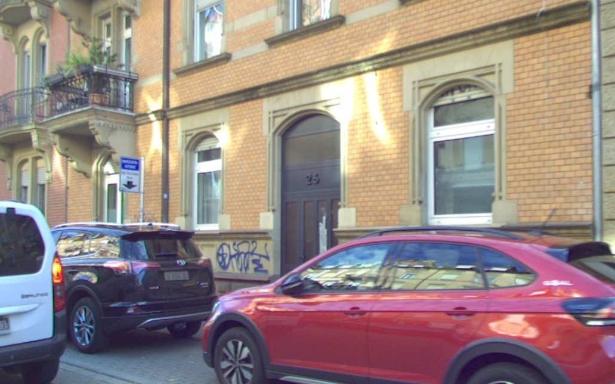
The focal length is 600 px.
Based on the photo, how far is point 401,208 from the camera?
891 centimetres

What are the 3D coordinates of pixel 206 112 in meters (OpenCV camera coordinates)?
(-2.06, -1.56, 12.14)

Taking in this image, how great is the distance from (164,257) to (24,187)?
12307mm

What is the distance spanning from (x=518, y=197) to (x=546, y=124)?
940 millimetres

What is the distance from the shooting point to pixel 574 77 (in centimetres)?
740

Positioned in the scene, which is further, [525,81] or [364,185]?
[364,185]

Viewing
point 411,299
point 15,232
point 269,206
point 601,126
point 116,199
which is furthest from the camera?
point 116,199

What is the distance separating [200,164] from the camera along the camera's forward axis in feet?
41.2

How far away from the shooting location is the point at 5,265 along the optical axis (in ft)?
17.3

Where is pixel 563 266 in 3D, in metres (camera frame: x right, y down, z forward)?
(1.60, 0.46, 3.73)

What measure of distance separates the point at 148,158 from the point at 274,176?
12.4 ft

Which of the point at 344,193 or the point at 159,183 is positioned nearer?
the point at 344,193

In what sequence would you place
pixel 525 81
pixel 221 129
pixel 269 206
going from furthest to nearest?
pixel 221 129 > pixel 269 206 > pixel 525 81

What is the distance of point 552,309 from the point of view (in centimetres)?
359

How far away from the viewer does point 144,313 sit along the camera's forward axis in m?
7.34

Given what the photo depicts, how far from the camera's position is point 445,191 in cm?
880

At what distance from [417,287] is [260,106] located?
24.2 feet

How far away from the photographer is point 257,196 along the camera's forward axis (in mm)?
10965

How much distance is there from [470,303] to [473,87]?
5.24 meters

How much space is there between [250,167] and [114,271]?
436 cm

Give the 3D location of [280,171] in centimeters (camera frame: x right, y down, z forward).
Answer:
(-50, -36, 1090)

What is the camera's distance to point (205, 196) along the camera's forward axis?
42.5 feet

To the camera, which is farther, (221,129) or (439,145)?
(221,129)
